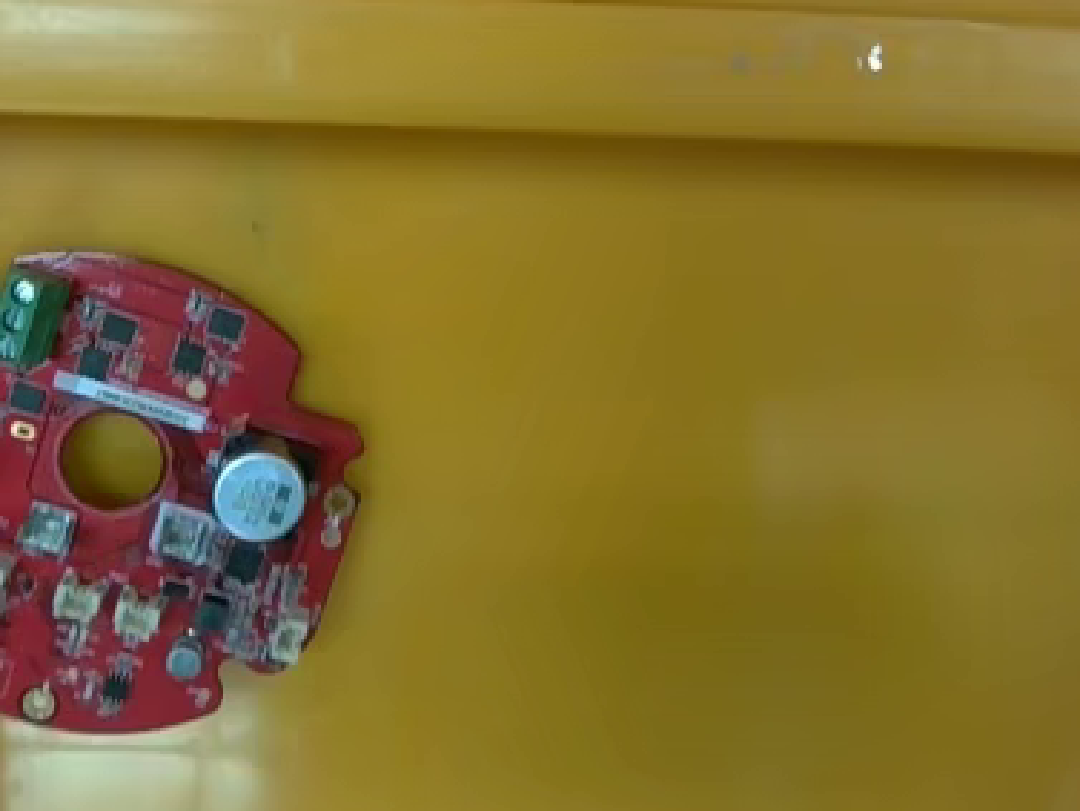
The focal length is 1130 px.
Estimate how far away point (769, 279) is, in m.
0.206
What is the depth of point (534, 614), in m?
0.228
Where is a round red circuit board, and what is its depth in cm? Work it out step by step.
Position in the image: (107, 488)
Edges: (42, 720), (156, 267)
Apparent size = sqrt((156 - 42)^2 + (720 - 267)^2) = 467 px
True size: about 9.0 cm
Distance = focal length * true size / apparent size = 1130 * 9.0 / 467 = 21.8 cm
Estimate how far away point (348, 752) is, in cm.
23.8
